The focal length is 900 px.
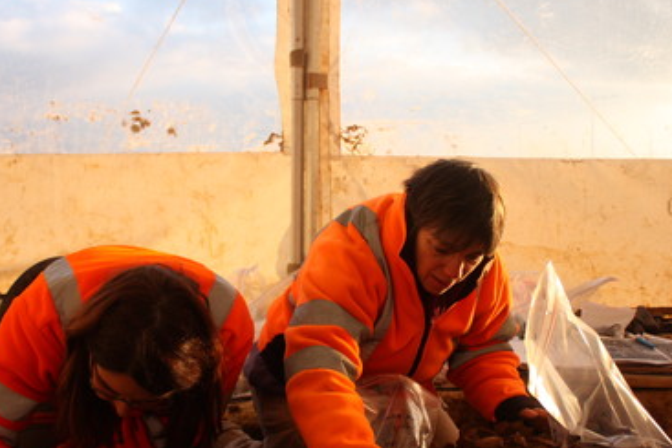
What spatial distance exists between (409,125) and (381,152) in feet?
0.71

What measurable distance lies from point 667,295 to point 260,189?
225 cm

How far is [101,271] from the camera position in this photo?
6.56 feet

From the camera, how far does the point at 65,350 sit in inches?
77.4

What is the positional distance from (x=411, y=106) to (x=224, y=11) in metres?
1.08

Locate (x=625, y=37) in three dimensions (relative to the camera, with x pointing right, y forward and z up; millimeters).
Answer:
(1503, 4739, 967)

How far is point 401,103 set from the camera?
15.5 ft

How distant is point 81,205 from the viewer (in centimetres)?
474

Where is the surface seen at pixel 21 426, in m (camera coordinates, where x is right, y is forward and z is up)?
(-0.73, 2.06, -0.47)

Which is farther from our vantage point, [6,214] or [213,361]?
[6,214]

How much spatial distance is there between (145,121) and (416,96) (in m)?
1.42

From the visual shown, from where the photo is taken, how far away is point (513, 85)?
478 centimetres

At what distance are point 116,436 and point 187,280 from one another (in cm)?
54

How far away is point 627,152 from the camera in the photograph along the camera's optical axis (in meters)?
4.80

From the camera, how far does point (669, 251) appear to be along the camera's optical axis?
4801mm

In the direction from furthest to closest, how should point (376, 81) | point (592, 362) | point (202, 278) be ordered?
point (376, 81)
point (592, 362)
point (202, 278)

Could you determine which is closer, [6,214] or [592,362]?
[592,362]

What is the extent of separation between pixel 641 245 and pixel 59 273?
141 inches

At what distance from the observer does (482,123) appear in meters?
4.82

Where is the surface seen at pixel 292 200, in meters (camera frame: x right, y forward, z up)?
(-0.23, 4.62, 0.12)

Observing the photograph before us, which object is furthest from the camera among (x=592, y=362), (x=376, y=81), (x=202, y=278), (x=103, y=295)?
(x=376, y=81)

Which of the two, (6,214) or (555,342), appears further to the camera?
(6,214)

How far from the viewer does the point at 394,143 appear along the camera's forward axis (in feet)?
15.6
